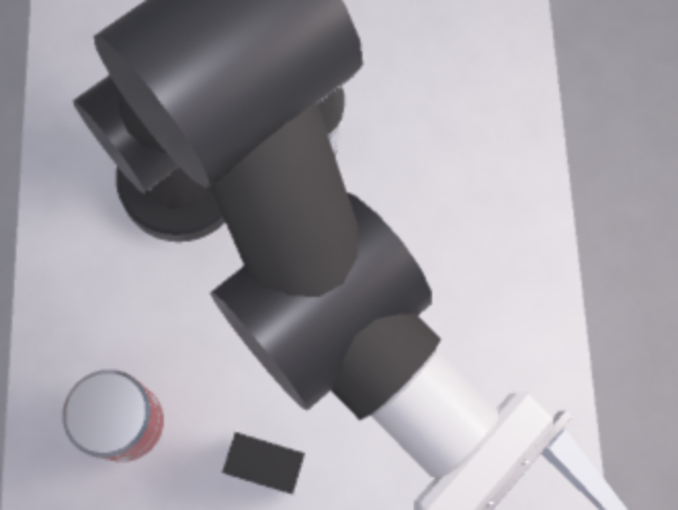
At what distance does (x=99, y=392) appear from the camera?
801 millimetres

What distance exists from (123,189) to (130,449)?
0.265m

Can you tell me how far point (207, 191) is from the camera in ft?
3.040

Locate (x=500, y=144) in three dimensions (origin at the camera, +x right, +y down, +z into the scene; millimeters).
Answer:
(173, -119, 1000)

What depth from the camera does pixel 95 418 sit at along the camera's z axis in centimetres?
79.5

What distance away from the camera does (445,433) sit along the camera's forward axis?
21.97 inches

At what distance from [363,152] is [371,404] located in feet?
1.549

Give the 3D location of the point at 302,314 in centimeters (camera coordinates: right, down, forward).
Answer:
(-2.1, 3.4, 53.7)

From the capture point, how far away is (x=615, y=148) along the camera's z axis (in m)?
1.691

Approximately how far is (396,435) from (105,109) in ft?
1.141

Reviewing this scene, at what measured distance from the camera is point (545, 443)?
59.1 cm

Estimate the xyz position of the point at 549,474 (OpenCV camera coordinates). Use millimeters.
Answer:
(205, 213, 917)

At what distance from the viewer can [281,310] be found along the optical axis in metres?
0.537

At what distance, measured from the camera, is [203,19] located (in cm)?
44.0

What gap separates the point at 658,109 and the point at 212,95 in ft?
4.741

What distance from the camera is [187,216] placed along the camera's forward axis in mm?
922
